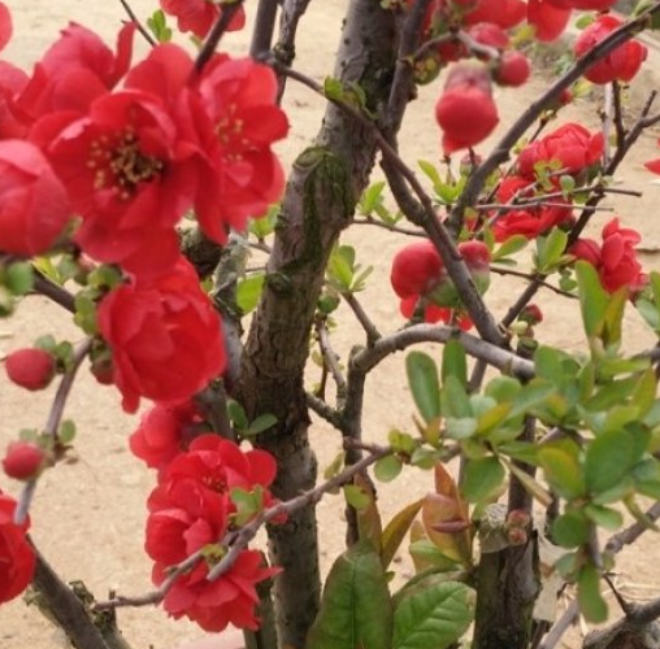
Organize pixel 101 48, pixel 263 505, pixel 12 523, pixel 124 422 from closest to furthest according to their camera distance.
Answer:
pixel 101 48, pixel 12 523, pixel 263 505, pixel 124 422

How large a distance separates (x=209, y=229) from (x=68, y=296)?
190 mm

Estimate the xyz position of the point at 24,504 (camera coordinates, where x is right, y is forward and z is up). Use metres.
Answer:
(-0.13, 0.45, -0.08)

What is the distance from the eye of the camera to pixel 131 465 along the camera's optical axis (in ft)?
6.78

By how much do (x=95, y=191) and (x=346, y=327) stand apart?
79.8 inches

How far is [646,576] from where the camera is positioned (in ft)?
6.24

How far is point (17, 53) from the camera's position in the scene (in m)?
3.52

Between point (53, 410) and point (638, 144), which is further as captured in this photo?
point (638, 144)

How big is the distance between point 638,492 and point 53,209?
302 millimetres

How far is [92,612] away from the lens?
0.81m

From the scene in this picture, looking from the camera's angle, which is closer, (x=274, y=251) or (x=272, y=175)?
(x=272, y=175)

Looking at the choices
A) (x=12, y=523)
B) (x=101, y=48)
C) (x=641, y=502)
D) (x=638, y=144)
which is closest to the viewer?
(x=101, y=48)

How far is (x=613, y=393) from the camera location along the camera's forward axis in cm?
55

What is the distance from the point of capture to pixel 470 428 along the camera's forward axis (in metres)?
0.54

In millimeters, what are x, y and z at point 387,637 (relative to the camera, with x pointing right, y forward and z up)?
(49, 920, -267)

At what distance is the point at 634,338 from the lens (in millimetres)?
2472

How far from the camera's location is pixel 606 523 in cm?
48

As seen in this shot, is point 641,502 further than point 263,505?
Yes

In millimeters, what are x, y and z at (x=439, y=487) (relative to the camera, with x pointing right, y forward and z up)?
(103, 1020, -153)

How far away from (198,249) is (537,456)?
0.43 m

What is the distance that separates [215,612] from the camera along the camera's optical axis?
28.3 inches

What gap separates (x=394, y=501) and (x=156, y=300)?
1583mm

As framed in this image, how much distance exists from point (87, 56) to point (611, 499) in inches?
11.7
